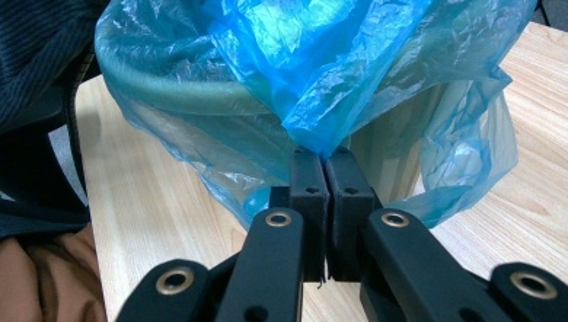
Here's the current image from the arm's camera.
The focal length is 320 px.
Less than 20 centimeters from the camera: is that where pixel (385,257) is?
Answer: Yes
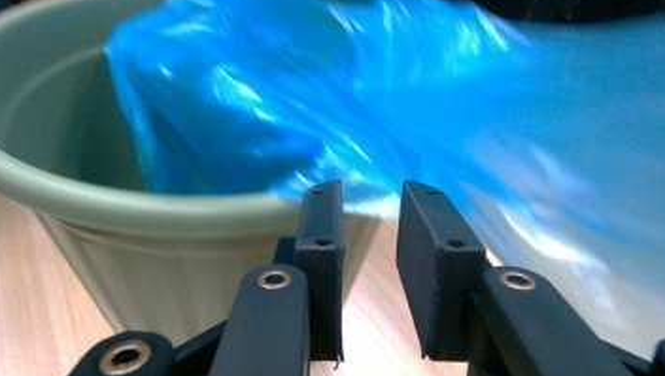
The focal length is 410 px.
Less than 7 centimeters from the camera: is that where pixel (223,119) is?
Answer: No
